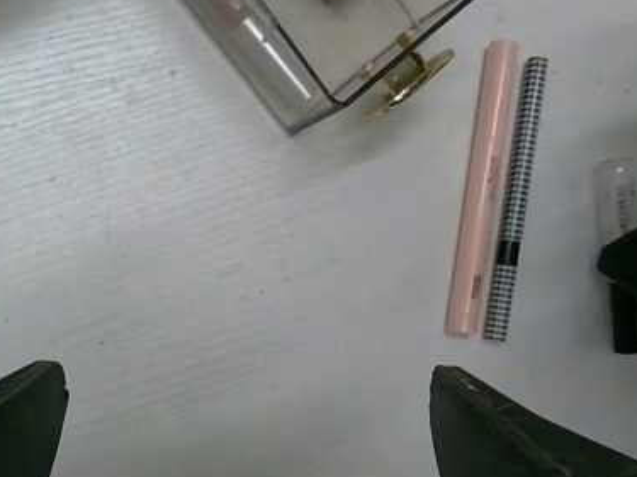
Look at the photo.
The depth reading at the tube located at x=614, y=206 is 332 millimeters.
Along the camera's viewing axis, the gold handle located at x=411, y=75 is 261 millimeters out.
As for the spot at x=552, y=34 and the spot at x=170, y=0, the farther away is the spot at x=552, y=34.
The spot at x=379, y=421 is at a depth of 293 millimeters.
